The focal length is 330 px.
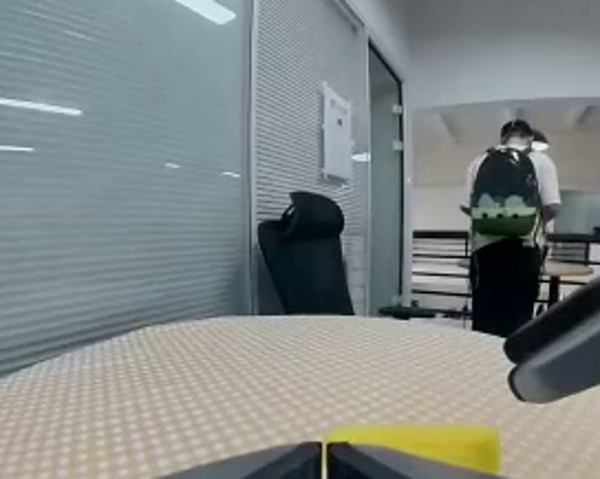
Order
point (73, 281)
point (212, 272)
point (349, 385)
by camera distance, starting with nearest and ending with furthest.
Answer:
point (349, 385)
point (73, 281)
point (212, 272)

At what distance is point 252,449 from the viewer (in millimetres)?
299

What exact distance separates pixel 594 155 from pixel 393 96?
86.28 inches

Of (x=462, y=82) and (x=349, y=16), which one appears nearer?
(x=349, y=16)

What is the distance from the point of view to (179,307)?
0.923 meters

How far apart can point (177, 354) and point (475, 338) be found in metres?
0.589

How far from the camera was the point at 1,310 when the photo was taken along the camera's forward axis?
0.534 m

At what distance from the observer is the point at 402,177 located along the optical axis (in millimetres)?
2833

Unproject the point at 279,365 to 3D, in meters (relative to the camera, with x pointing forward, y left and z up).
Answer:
(0.521, 0.035, -0.206)

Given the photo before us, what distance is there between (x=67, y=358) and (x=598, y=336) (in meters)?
0.743

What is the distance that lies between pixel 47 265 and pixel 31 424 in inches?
16.17

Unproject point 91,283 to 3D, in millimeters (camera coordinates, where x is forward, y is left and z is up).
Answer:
(709, 489, -93)

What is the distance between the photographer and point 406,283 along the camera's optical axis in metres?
2.837

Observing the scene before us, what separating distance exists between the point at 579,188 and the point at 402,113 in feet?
6.633

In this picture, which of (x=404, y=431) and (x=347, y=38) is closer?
(x=404, y=431)

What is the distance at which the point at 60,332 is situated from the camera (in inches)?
25.04

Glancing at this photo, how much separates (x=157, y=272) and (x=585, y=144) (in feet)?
12.858

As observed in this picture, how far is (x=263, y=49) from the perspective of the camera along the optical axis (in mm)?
1230

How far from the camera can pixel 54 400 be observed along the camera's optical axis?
1.243ft

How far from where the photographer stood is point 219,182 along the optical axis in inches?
41.81

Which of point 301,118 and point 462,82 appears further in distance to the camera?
point 462,82

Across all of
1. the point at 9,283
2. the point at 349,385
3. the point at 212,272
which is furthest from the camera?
the point at 212,272

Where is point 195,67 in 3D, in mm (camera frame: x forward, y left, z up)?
(963, 319, 531)
